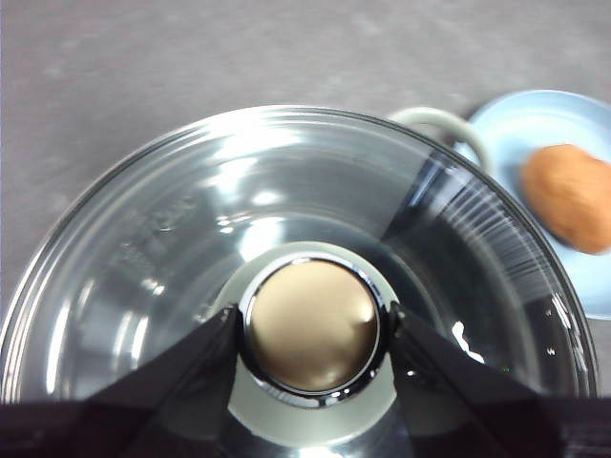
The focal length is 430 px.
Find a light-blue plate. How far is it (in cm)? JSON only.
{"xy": [518, 123], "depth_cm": 39.0}
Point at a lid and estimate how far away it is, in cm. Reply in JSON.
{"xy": [223, 212], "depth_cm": 23.0}
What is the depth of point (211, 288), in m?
0.235
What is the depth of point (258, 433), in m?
0.140
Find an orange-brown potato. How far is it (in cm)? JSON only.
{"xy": [565, 181], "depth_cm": 32.8}
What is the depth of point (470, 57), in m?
0.419
